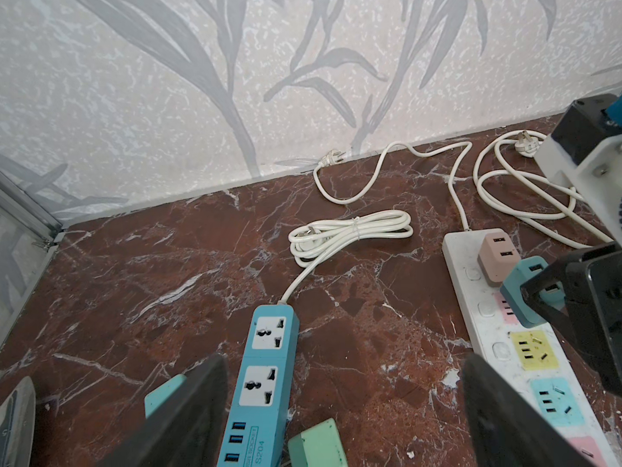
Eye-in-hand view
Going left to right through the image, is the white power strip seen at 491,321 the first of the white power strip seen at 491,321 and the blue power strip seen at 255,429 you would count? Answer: no
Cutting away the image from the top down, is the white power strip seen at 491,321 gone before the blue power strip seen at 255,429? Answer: yes
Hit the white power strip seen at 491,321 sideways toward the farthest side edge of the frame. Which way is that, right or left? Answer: left
